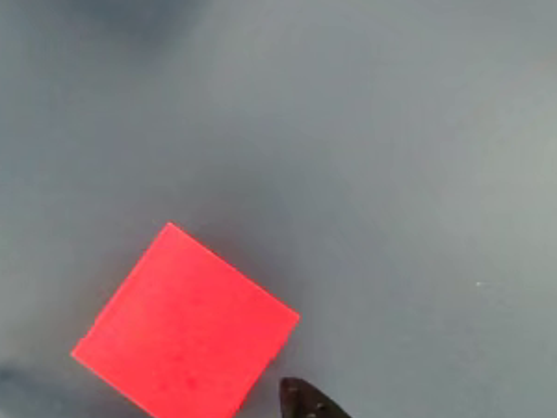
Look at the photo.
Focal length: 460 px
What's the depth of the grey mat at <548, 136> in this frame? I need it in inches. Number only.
6.4

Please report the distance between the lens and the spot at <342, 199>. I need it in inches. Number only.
5.7

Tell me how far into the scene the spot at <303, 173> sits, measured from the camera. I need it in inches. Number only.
5.6

